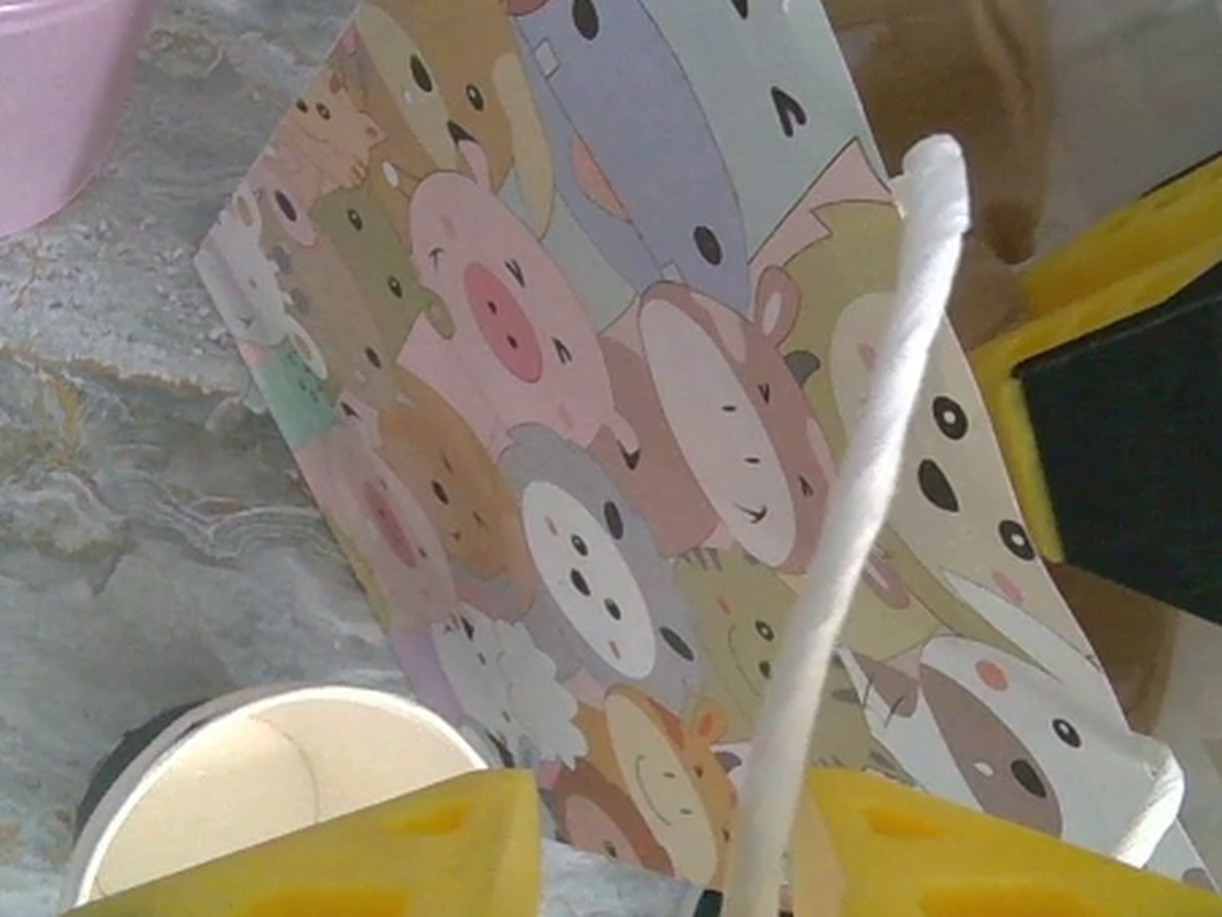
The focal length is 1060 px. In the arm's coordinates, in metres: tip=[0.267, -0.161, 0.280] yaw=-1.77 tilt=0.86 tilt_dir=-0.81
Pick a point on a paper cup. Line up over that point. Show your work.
Paper cup: pixel (225, 775)
Where the gripper would land: (166, 711)
Error right in the image ~ 0.014 m
Error up in the image ~ -0.018 m
Image right, in the arm's axes = (cos(yaw), sin(yaw)) = (cos(-1.77), sin(-1.77)) = (-0.198, -0.980)
Image up, in the arm's axes = (-sin(yaw), cos(yaw)) = (0.980, -0.198)
Move = error right * image right + error up * image up = 0.014 * (-0.198, -0.980) + (-0.018) * (0.980, -0.198) = (-0.020, -0.010) m
Goal = tip + move = (0.267, -0.161) + (-0.020, -0.010) = (0.247, -0.171) m
Length of the move = sqrt((-0.020)**2 + (-0.010)**2) = 0.022 m
Lined up before moving (within 0.02 m)? 0.022 >= 0.02, so no
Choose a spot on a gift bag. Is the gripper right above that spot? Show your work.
Gift bag: pixel (548, 271)
Where the gripper would land: (166, 711)
Error right in the image ~ 0.026 m
Error up in the image ~ 0.081 m
Image right, in the arm's axes = (cos(yaw), sin(yaw)) = (cos(-1.77), sin(-1.77)) = (-0.198, -0.980)
Image up, in the arm's axes = (-sin(yaw), cos(yaw)) = (0.980, -0.198)
Move = error right * image right + error up * image up = 0.026 * (-0.198, -0.980) + 0.081 * (0.980, -0.198) = (0.074, -0.042) m
Goal = tip + move = (0.267, -0.161) + (0.074, -0.042) = (0.341, -0.203) m
Length of the move = sqrt(0.074**2 + (-0.042)**2) = 0.085 m
Lined up (within 0.02 m)? 0.085 >= 0.02, so no
